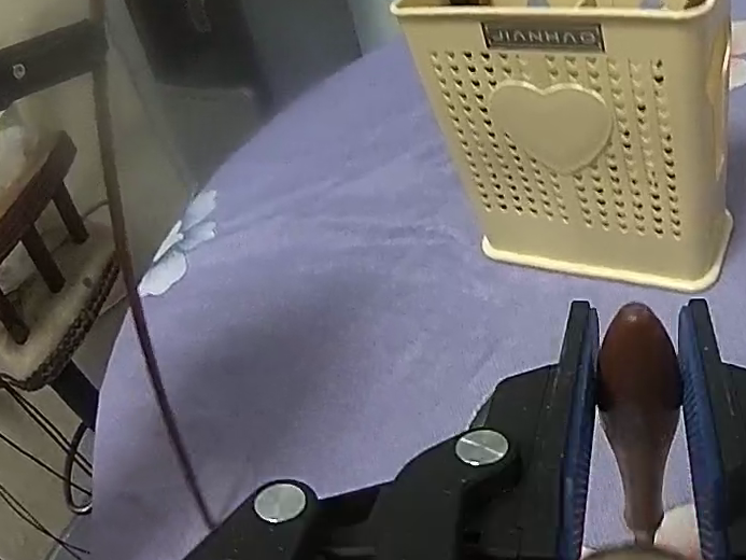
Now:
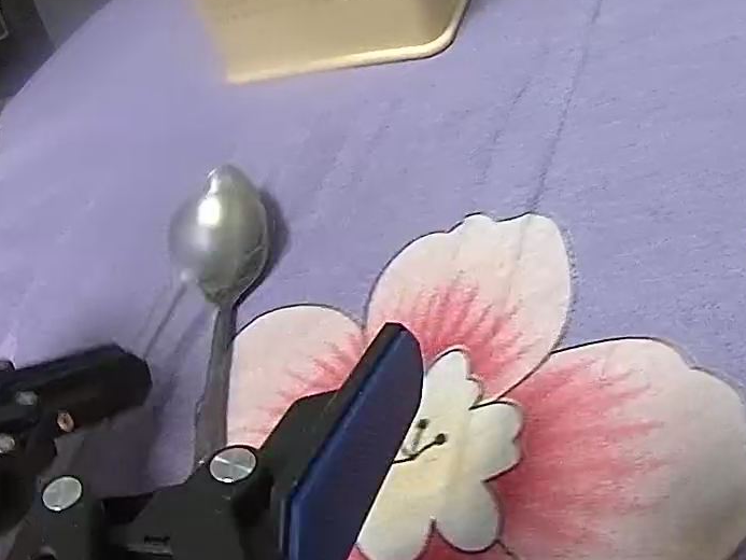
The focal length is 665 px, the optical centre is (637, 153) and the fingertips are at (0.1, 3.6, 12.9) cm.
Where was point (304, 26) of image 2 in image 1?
[576, 237]
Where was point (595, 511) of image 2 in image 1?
out of view
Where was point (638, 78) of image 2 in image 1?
out of view
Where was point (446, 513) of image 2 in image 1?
out of view
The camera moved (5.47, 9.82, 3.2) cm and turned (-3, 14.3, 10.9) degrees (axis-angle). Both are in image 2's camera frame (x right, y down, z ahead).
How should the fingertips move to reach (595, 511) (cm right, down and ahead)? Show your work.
Match in image 1: out of view, so can't triangulate
Depth by eye ≈ 14.1 cm
Right of the camera ≈ -1.0 cm
Down from the camera ≈ 8.5 cm
From the fingertips = (right, down, depth) - fingertips = (-1.0, 8.5, 14.1) - (0.1, 3.6, 12.9) = (-1.1, 4.9, 1.2) cm
Is that point where the fingertips would close? no
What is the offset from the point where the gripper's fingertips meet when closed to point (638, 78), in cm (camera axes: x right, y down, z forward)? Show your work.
Match in image 1: out of view, so can't triangulate
Depth by eye ≈ 26.5 cm
Right of the camera = (x - centre x) · depth / focal length = (638 - 637) · 26.5 / 665 = 0.0 cm
Down from the camera = (y - centre y) · depth / focal length = (78 - 153) · 26.5 / 665 = -3.0 cm
From the fingertips = (right, down, depth) - fingertips = (0.0, -3.0, 26.5) - (0.1, 3.6, 12.9) = (-0.1, -6.6, 13.6) cm
Is that point where the fingertips would close? no
